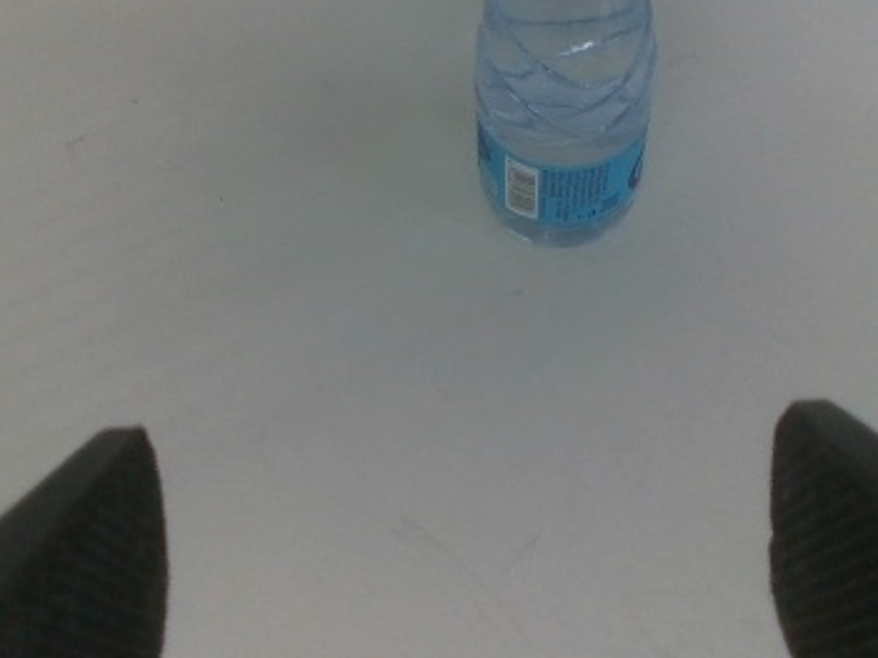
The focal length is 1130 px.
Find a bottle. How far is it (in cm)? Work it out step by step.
Pixel: (569, 31)
Edges: (479, 46), (654, 46)
Apparent size = 654 - 479 = 175 px
Actual size: about 5.9 cm
Distance from the camera = focal length * actual size / apparent size = 1130 * 5.9 / 175 = 38.1 cm
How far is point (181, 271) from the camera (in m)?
0.462
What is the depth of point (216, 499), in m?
0.402
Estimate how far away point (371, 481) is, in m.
0.402
